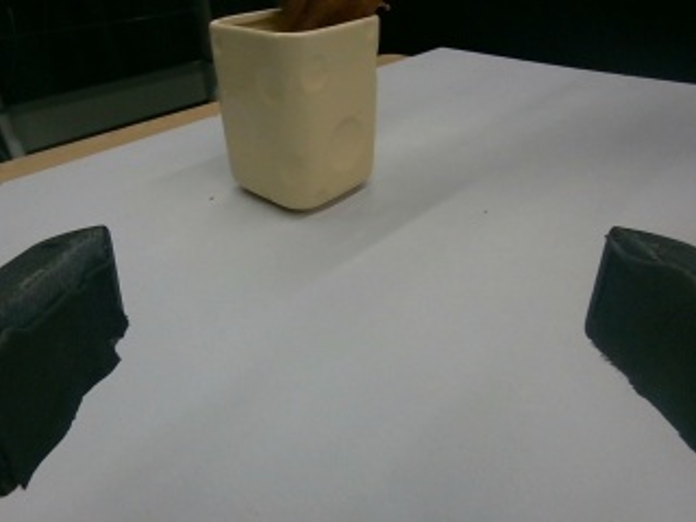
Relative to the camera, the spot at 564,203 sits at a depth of 0.327 m.
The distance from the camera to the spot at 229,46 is 0.269 m.
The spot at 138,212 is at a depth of 0.314 m.
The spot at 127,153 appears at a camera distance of 0.400 m.
